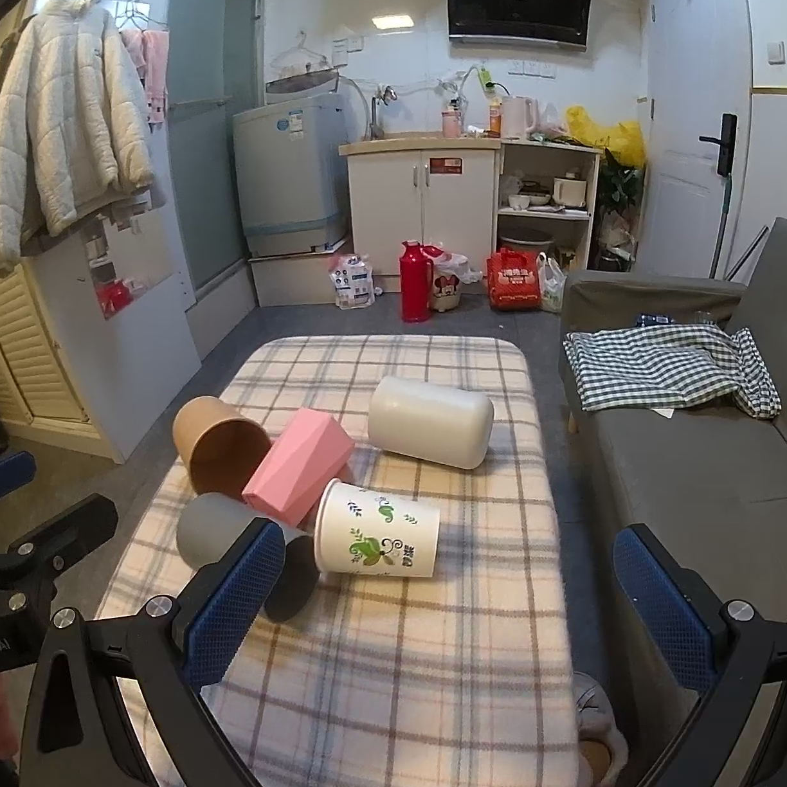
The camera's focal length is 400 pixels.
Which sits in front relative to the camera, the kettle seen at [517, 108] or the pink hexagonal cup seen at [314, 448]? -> the pink hexagonal cup
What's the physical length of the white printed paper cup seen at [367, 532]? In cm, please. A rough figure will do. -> 8 cm
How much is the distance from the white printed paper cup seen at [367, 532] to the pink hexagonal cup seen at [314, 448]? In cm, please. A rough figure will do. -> 10 cm
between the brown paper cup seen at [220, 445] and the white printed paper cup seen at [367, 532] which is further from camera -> the brown paper cup
